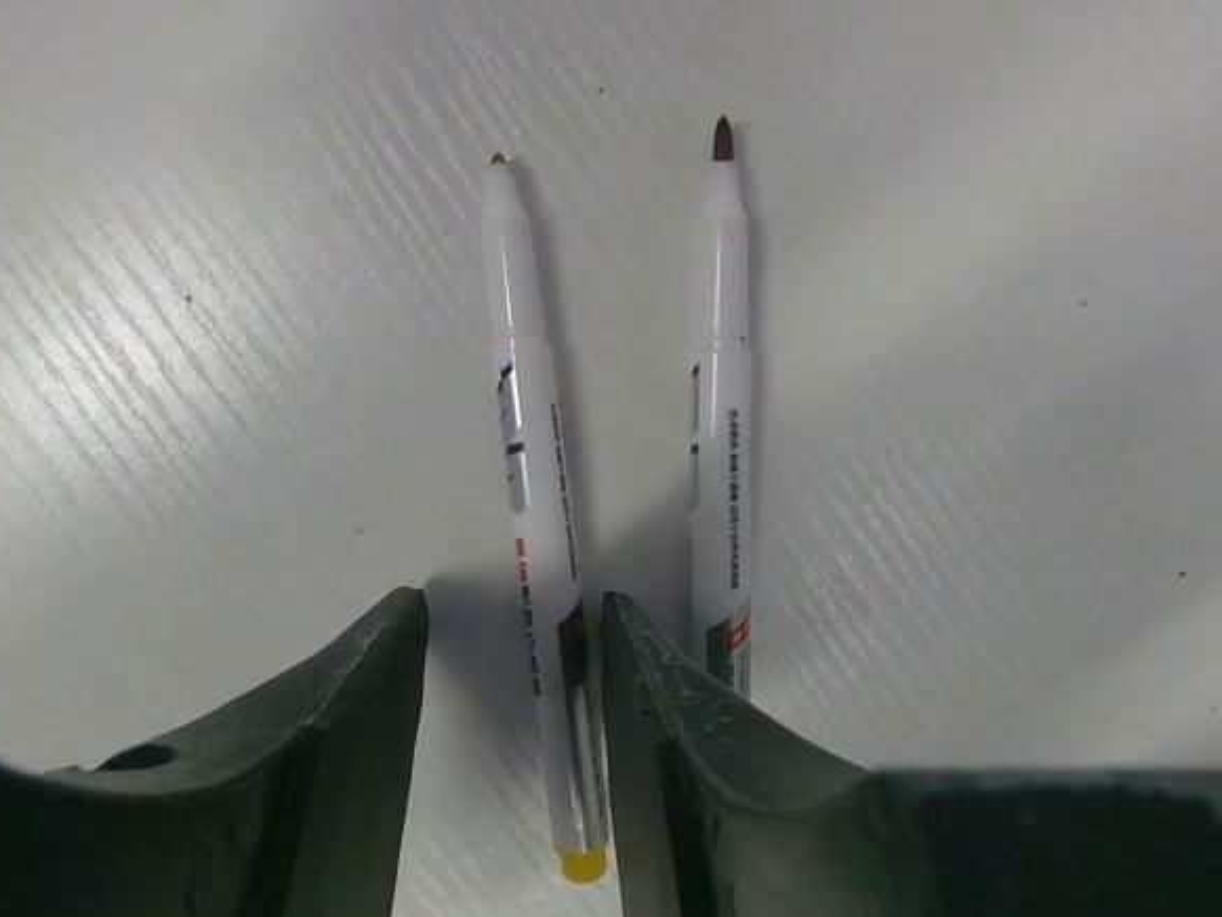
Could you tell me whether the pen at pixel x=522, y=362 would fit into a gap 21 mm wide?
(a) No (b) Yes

(b) Yes

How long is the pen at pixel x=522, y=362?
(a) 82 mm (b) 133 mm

(b) 133 mm

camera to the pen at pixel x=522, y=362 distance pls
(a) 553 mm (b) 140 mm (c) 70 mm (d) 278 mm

(b) 140 mm

